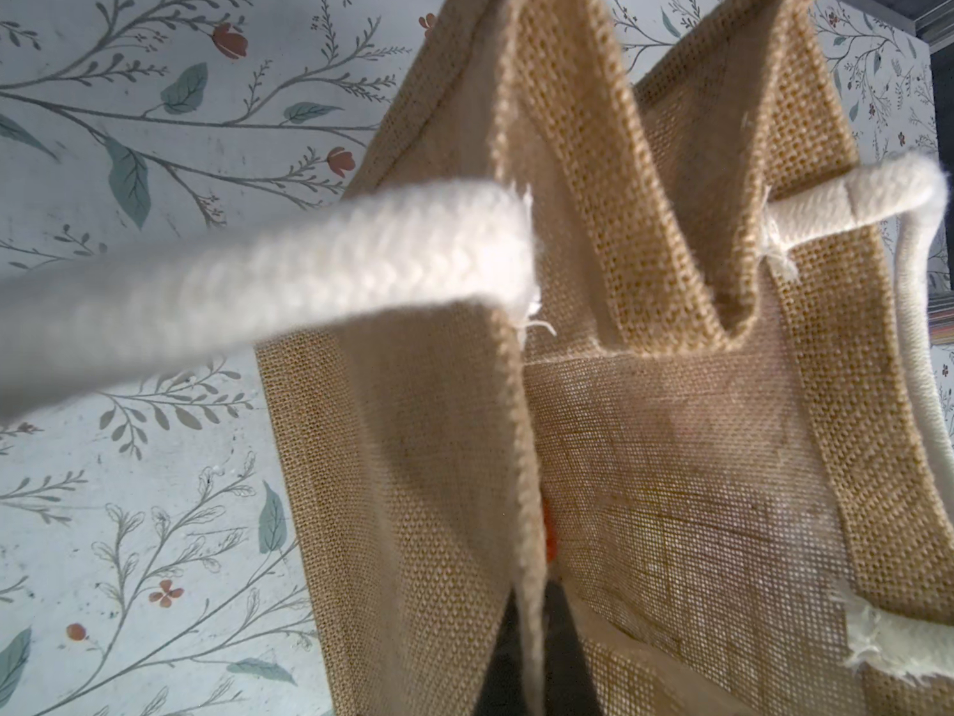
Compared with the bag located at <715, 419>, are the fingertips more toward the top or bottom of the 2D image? Bottom.
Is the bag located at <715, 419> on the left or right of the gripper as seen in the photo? Right.
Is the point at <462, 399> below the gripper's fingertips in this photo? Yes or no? No.
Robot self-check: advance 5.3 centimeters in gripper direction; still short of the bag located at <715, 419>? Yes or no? Yes.
